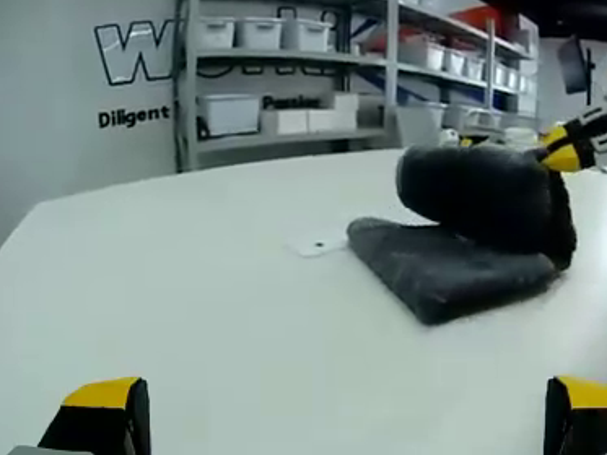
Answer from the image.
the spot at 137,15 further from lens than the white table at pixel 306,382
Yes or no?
yes
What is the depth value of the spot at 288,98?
2768 mm
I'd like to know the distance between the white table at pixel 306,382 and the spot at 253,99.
2278 mm
